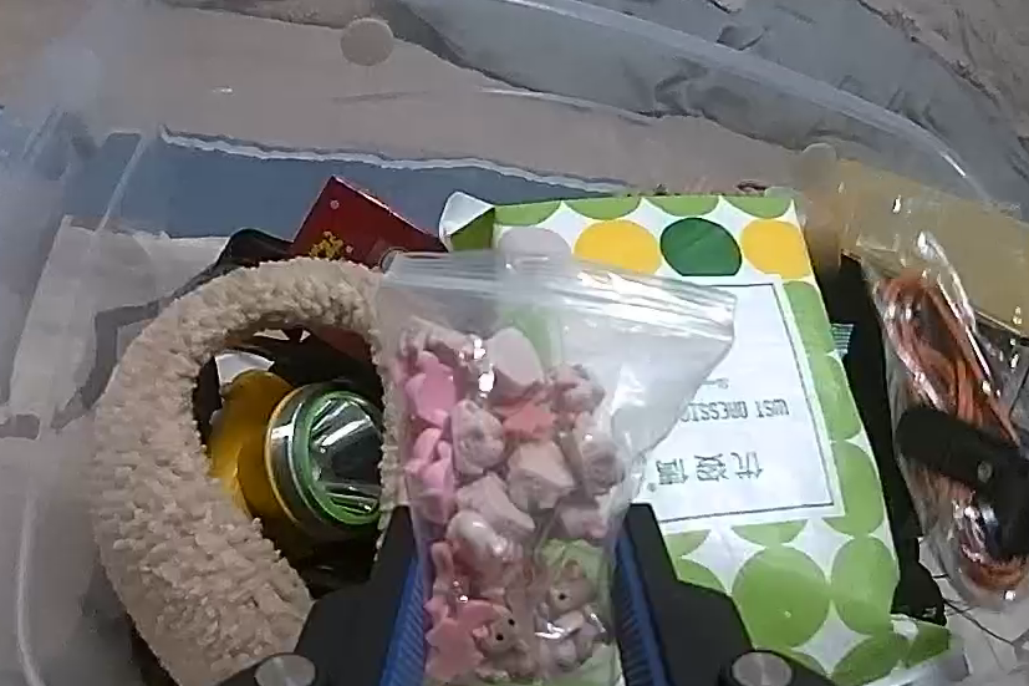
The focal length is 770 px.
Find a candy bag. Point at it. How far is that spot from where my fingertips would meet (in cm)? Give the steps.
Where the fingertips would meet: at (516, 537), depth ≈ 13.1 cm
Candy bag: at (533, 384), depth ≈ 12.5 cm
Forward = object depth − fingertip depth = 12.5 − 13.1 = -0.6 cm
Right of the fingertips ≈ 0.3 cm
Down from the fingertips ≈ -2.7 cm
Total distance = √(forward² + right² + down²) = √((-0.6)² + 0.3² + (-2.7)²) = 2.8 cm
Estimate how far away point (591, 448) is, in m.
0.123
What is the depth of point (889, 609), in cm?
16.8
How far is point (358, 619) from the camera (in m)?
0.090
